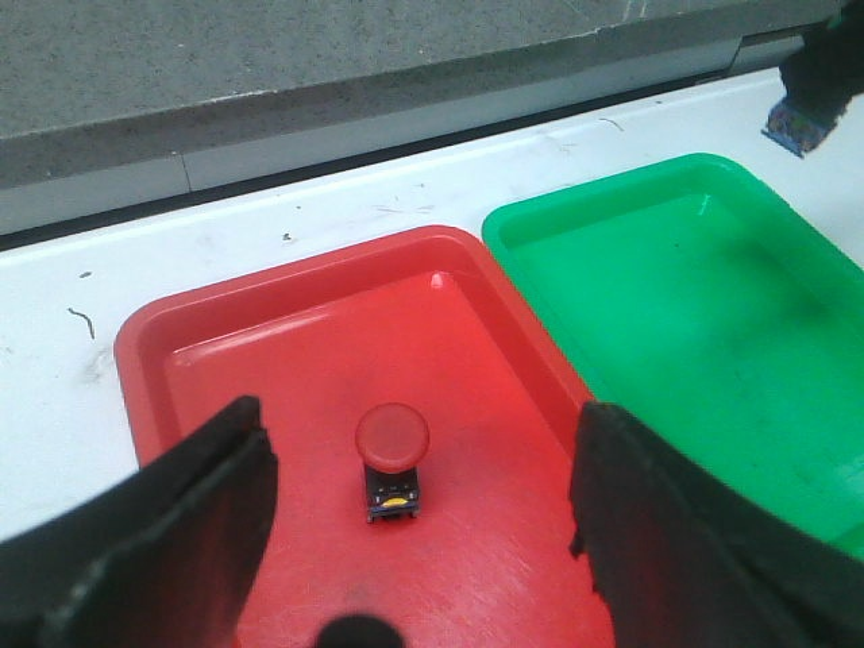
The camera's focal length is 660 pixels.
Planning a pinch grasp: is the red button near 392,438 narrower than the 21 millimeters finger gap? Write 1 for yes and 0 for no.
0

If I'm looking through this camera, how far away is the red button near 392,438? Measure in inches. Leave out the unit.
13

